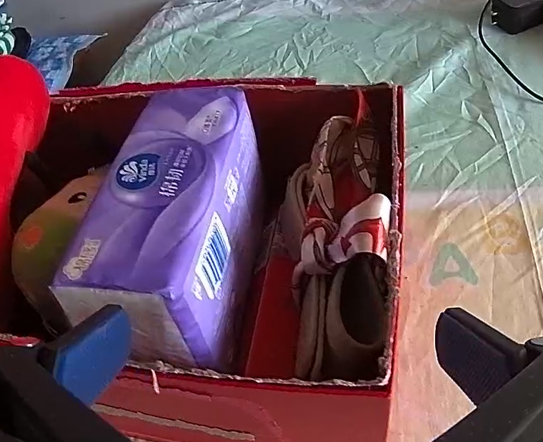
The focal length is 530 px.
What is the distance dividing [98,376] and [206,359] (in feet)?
0.382

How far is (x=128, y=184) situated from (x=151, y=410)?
10.6cm

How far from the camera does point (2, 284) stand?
0.276 metres

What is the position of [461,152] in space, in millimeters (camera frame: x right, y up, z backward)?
(154, 54, -414)

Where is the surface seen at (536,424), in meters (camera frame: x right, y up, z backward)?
(0.039, -0.031, -0.068)

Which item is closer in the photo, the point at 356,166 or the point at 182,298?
the point at 182,298

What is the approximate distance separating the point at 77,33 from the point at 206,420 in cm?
70.5

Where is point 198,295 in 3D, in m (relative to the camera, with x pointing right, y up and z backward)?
(-0.028, -0.029, -0.207)

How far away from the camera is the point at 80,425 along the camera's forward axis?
0.223 ft

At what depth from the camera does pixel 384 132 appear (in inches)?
11.24

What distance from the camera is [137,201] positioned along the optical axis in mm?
229

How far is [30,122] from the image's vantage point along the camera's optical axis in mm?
297

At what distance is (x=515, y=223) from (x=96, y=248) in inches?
11.41

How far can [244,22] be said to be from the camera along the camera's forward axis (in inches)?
23.46

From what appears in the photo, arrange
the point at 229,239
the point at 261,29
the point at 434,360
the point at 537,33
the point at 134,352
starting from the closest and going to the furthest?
the point at 134,352
the point at 229,239
the point at 434,360
the point at 537,33
the point at 261,29

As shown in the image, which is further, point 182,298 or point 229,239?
point 229,239

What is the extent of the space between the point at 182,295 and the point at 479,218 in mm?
255

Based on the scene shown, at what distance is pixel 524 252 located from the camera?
343 millimetres

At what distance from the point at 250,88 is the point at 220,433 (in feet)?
0.625

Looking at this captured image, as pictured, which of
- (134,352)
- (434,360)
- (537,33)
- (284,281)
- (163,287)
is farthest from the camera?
(537,33)

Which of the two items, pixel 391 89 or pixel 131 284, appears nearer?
pixel 131 284

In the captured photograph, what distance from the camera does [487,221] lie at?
0.366 meters

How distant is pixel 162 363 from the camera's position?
0.199 meters
